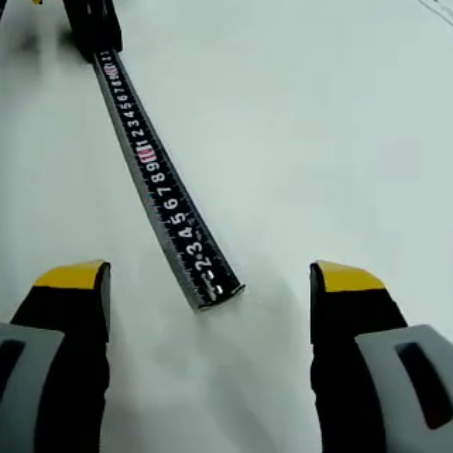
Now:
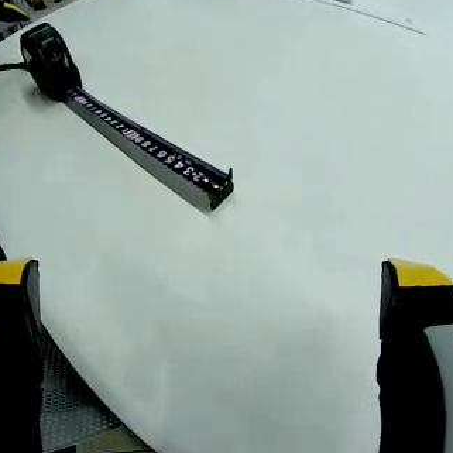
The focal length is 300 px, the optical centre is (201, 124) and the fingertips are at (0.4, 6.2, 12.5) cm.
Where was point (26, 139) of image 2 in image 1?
[42, 93]
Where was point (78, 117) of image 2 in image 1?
[98, 88]
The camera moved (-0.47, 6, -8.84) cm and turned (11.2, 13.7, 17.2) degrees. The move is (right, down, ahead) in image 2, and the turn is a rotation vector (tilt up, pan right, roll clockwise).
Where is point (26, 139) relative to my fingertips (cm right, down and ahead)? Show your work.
Match in image 1: (42, 93)
Lens distortion: noticeable, but triangulation still works here
Corrected for the turn = (42, 93) rotated by (-11.2, -13.7, -17.2) degrees = (-61, 222)
Parallax in x = -61 - 26 = -87 px
Pixels from centre = -61 - 201 = -262 px
Depth = (focal length × move right - pixels from centre × move ahead) / parallax = (300 × (-0.47) - (-262) × (-8.84)) / (-87) = (-141 - 2316.08) / (-87) = -2457.08 / (-87) = 28.2 cm
Right of the camera ≈ -18.7 cm
Down from the camera ≈ 1.5 cm
Offset = (right, down, depth) - fingertips = (-18.7, 1.5, 28.2) - (0.4, 6.2, 12.5) = (-19.1, -4.7, 15.7) cm
Between the fingers? no
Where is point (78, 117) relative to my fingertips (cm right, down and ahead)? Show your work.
Match in image 1: (98, 88)
Lens distortion: small
Corrected for the turn = (98, 88) rotated by (-11.2, -13.7, -17.2) degrees = (11, 194)
Parallax in y = 194 - 117 = 77 px
Pixels from centre = 194 - 124 = 70 px
Depth = (focal length × move down - pixels from centre × move ahead) / parallax = (300 × 6 - 70 × (-8.84)) / 77 = (1800 - (-618.8)) / 77 = 2418.8 / 77 = 31.4 cm
Right of the camera ≈ -13.7 cm
Down from the camera ≈ -0.8 cm
Offset = (right, down, depth) - fingertips = (-13.7, -0.8, 31.4) - (0.4, 6.2, 12.5) = (-14.1, -7.0, 18.9) cm
Between the fingers? no
